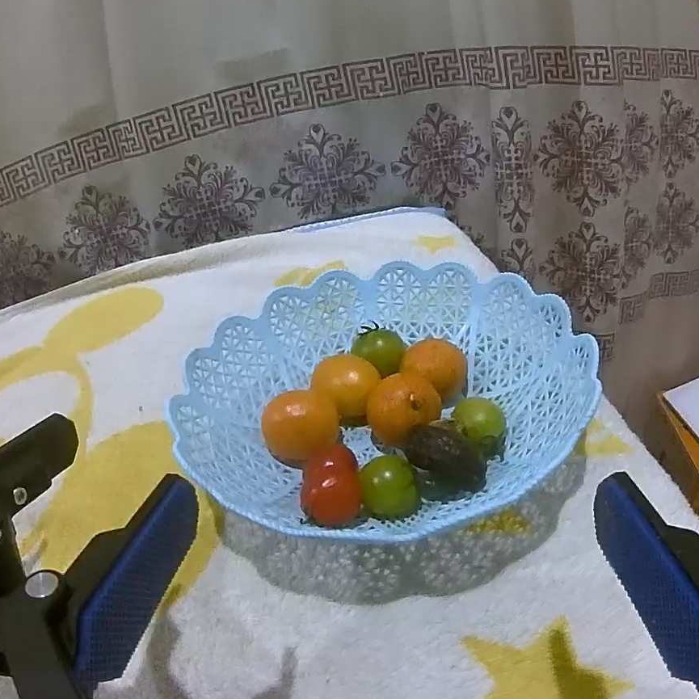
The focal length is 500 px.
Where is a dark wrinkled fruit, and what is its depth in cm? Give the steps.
Position in the image: (439, 451)
Edge pixels: (411, 430), (484, 482)
Span in the image = √((484 − 411)² + (482 − 430)²) = 90 px
Real span ≈ 4.1 cm
Depth = focal length × real span / span in the image = 500 × 4.1 / 90 = 22.8 cm
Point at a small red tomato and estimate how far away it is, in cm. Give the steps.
Position in the image: (331, 494)
Edge pixels: (300, 496), (360, 496)
Span in the image = 360 − 300 = 60 px
Real span ≈ 2.6 cm
Depth = focal length × real span / span in the image = 500 × 2.6 / 60 = 21.7 cm
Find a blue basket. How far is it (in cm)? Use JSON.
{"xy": [528, 363], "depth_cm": 27.7}
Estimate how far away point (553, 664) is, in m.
0.152
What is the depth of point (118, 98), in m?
0.485
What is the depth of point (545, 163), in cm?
59.9
